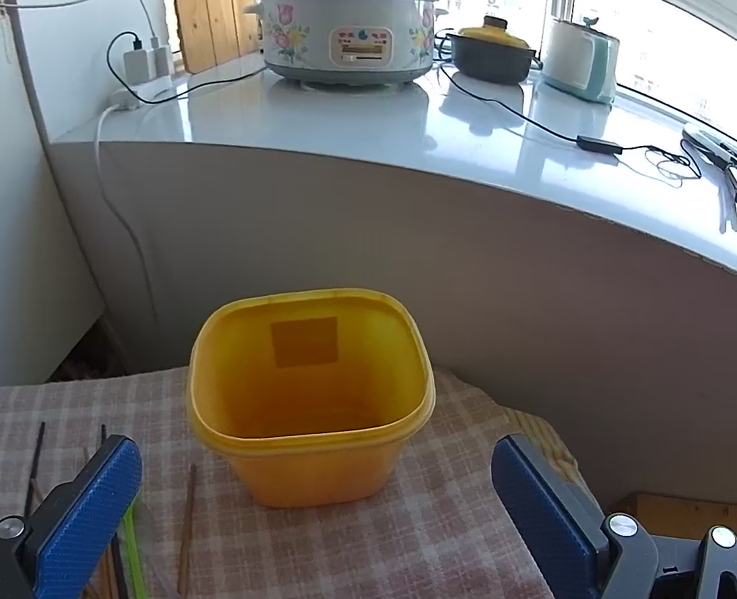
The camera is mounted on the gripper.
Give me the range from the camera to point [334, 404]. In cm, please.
35.3 cm or so.
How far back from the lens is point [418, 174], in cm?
Point [418, 174] sits about 33.9 cm away.
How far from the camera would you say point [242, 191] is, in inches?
Depth: 15.4 in.
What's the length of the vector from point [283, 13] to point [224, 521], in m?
Roughly 0.577 m.
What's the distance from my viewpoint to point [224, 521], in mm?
It's 284 mm away.
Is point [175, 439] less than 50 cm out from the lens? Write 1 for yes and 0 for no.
1
